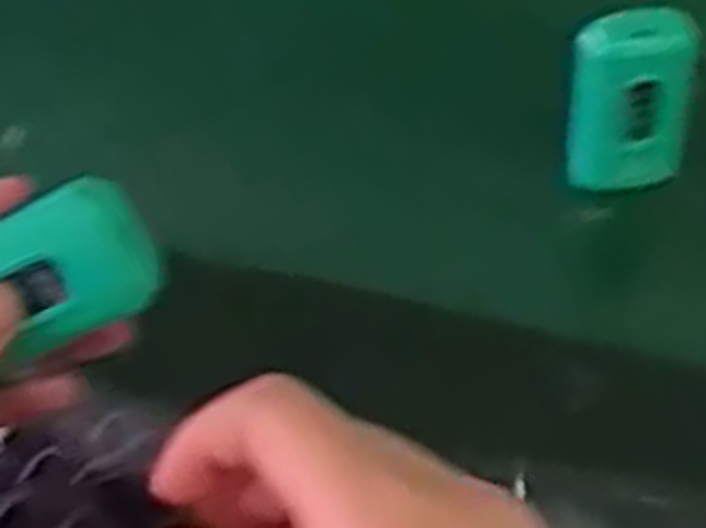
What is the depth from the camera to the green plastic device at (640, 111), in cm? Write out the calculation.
Opposite edges: (639, 8), (624, 191)
True size across the line of sight ≈ 6.4 cm
Size in pixels = √((639 − 624)² + (191 − 8)²) = 184 px
Focal length ≈ 1500 px
Depth = focal length × true size ÷ size in pixels = 1500 × 6.4 ÷ 184 = 52.2 cm
